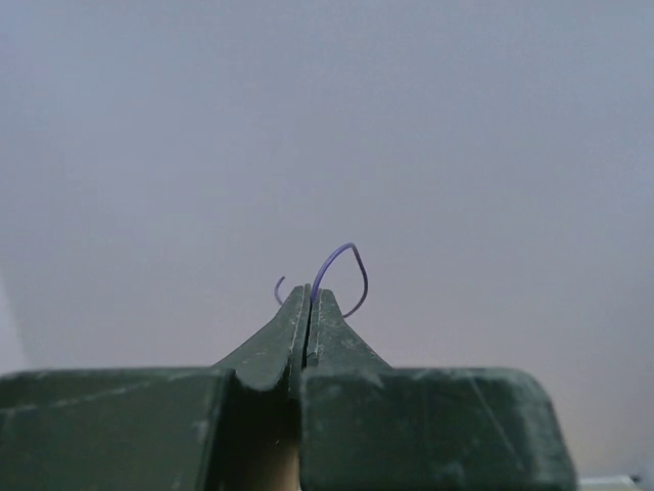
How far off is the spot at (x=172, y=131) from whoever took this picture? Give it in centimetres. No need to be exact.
50 centimetres

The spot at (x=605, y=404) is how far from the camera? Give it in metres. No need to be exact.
0.78 metres

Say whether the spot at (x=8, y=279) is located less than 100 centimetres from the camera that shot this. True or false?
true

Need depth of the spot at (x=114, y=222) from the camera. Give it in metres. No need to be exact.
0.54 metres

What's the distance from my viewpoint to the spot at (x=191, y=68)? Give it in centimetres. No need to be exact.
47 centimetres

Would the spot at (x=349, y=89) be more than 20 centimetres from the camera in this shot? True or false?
true

